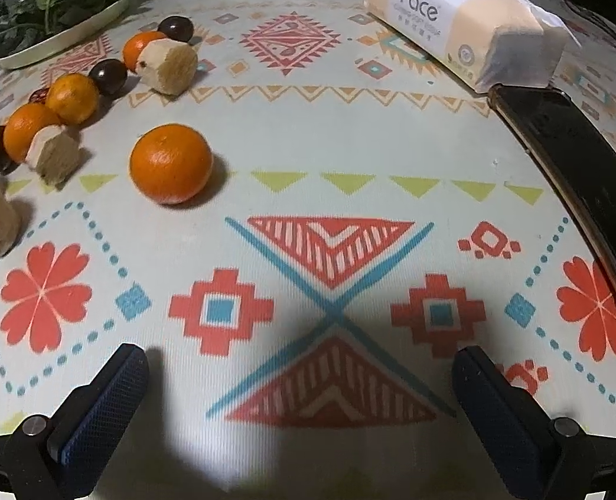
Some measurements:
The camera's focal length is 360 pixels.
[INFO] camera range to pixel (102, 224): 141 mm
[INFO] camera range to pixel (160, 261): 133 mm
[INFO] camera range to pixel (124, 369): 90 mm
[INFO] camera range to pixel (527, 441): 63 mm
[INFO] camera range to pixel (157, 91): 194 mm
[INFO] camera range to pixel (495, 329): 120 mm
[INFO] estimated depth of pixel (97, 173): 158 mm
